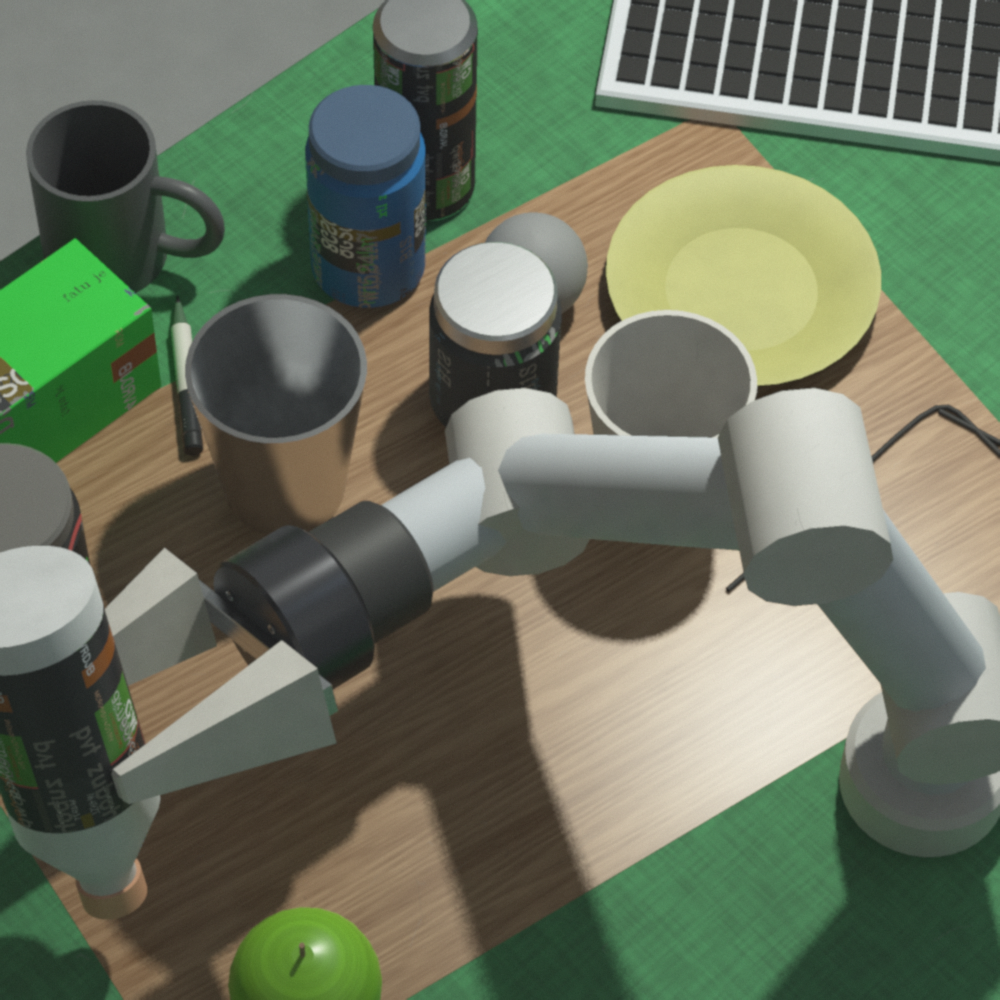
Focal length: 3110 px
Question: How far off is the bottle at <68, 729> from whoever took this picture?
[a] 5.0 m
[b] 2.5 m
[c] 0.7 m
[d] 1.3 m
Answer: d

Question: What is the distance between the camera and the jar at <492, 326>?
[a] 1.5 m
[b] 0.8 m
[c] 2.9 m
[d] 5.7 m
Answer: a

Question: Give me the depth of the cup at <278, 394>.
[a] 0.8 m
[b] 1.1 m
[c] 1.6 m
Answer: c

